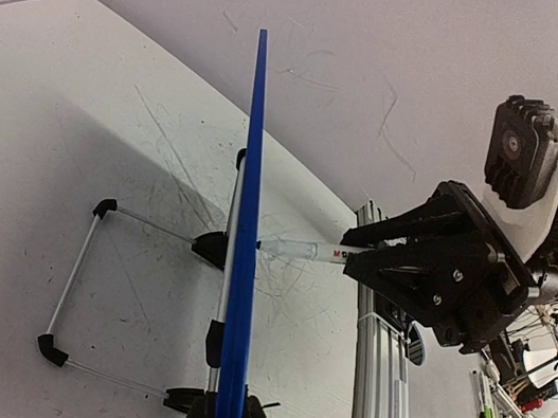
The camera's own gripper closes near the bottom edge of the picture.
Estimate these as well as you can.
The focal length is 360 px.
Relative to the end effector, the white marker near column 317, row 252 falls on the right.
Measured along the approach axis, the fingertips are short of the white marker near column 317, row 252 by 9.3 cm.
